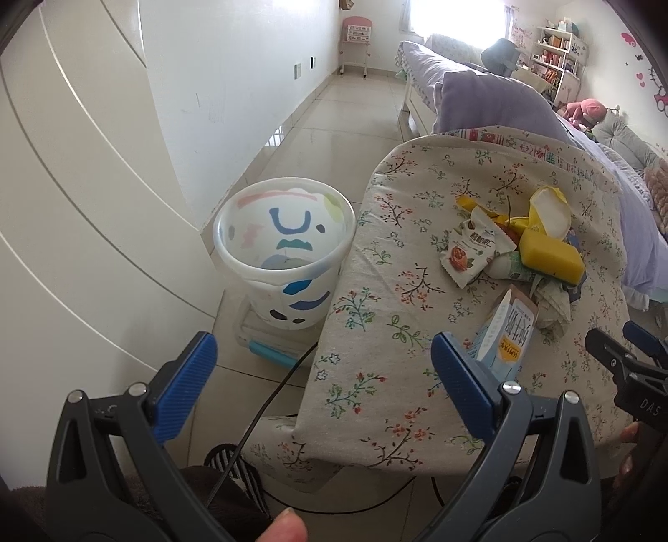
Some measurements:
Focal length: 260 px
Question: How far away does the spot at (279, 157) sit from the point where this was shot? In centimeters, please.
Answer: About 101.7 cm

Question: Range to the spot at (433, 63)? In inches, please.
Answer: About 30.7 in

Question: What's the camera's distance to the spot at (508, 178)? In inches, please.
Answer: About 12.7 in

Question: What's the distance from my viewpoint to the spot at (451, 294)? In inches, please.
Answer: About 10.0 in

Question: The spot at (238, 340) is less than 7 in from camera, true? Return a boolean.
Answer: False

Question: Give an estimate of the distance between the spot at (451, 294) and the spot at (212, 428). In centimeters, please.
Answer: About 50.3 cm

